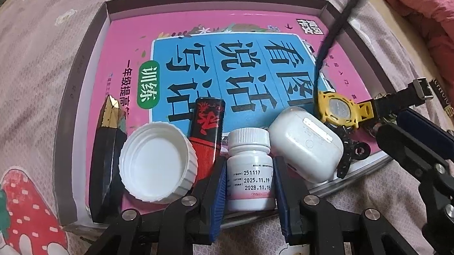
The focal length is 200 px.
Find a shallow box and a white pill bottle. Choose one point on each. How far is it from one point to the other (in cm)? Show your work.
Shallow box: at (106, 25), depth ≈ 16.8 cm
White pill bottle: at (249, 171), depth ≈ 10.2 cm
Difference in the image plane ≈ 20.8 cm
Depth difference = 16.8 - 10.2 = 6.6 cm
Distance = sqrt(difference in the image plane^2 + depth difference^2) = sqrt(20.8^2 + 6.6^2) = 21.8 cm
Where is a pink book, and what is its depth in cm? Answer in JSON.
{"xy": [223, 57], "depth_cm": 18.4}
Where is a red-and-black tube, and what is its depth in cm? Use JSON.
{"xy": [207, 128], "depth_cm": 13.4}
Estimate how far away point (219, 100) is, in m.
0.15
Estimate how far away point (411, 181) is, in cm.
16.0
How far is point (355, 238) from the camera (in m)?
0.06
